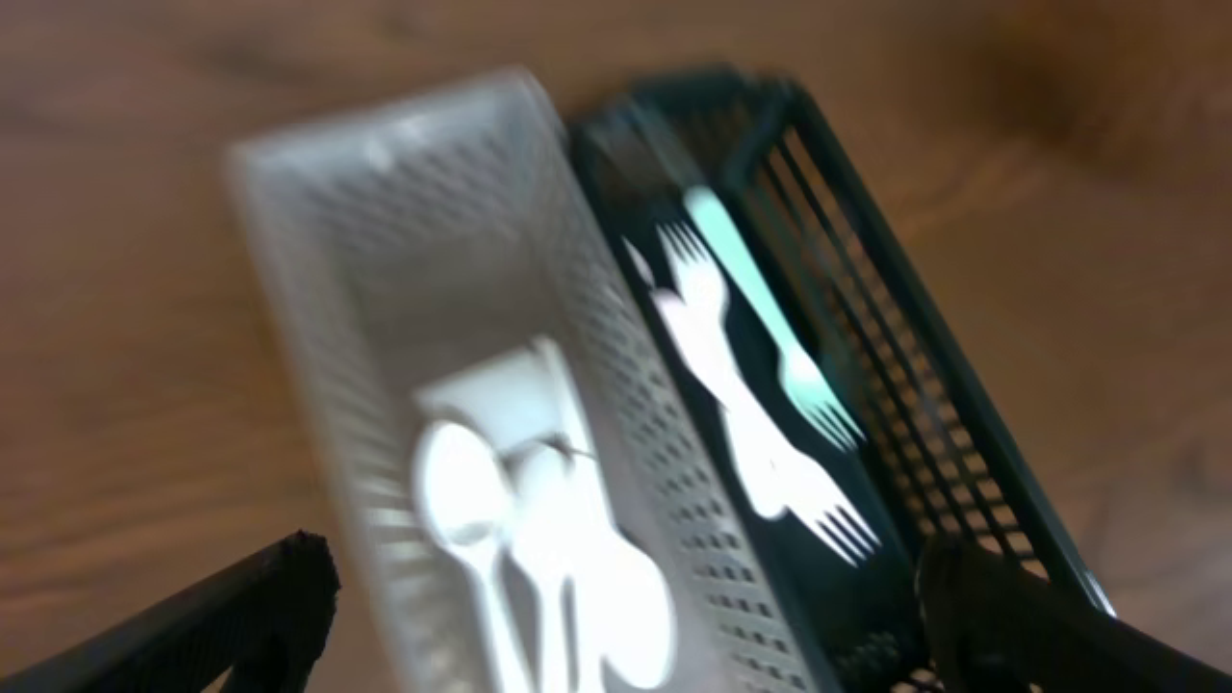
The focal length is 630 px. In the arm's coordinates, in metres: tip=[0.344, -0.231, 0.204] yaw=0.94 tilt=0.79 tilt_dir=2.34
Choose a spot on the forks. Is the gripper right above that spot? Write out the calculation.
Forks: at (772, 434)
Going straight down, the gripper lands at: (539, 559)
Offset right in the picture: about 0.113 m
Offset up in the picture: about 0.061 m
Picture right, in the arm's axes = (cos(yaw), sin(yaw)) = (cos(0.94), sin(0.94)) = (0.590, 0.808)
Picture up, in the arm's axes = (-sin(yaw), cos(yaw)) = (-0.808, 0.590)
Move = offset right * picture right + offset up * picture up = 0.113 * (0.590, 0.808) + 0.061 * (-0.808, 0.590) = (0.017, 0.127) m
Goal = tip + move = (0.344, -0.231) + (0.017, 0.127) = (0.361, -0.104) m
Length of the move = sqrt(0.017^2 + 0.127^2) = 0.128 m
Lined up (within 0.02 m)? 0.128 >= 0.02, so no
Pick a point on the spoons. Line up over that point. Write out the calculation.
Spoons: at (543, 524)
Going straight down, the gripper lands at: (539, 559)
Offset right in the picture: about 0.001 m
Offset up in the picture: about 0.016 m
Picture right, in the arm's axes = (cos(yaw), sin(yaw)) = (cos(0.94), sin(0.94)) = (0.590, 0.808)
Picture up, in the arm's axes = (-sin(yaw), cos(yaw)) = (-0.808, 0.590)
Move = offset right * picture right + offset up * picture up = 0.001 * (0.590, 0.808) + 0.016 * (-0.808, 0.590) = (-0.012, 0.010) m
Goal = tip + move = (0.344, -0.231) + (-0.012, 0.010) = (0.332, -0.221) m
Length of the move = sqrt((-0.012)^2 + 0.010^2) = 0.016 m
Lined up before the move (within 0.02 m)? 0.016 < 0.02, so yes
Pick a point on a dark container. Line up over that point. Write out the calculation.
Dark container: at (905, 385)
Going straight down, the gripper lands at: (539, 559)
Offset right in the picture: about 0.161 m
Offset up in the picture: about 0.078 m
Picture right, in the arm's axes = (cos(yaw), sin(yaw)) = (cos(0.94), sin(0.94)) = (0.590, 0.808)
Picture up, in the arm's axes = (-sin(yaw), cos(yaw)) = (-0.808, 0.590)
Move = offset right * picture right + offset up * picture up = 0.161 * (0.590, 0.808) + 0.078 * (-0.808, 0.590) = (0.032, 0.176) m
Goal = tip + move = (0.344, -0.231) + (0.032, 0.176) = (0.376, -0.055) m
Length of the move = sqrt(0.032^2 + 0.176^2) = 0.179 m
Lined up before the move (within 0.02 m)? 0.179 >= 0.02, so no
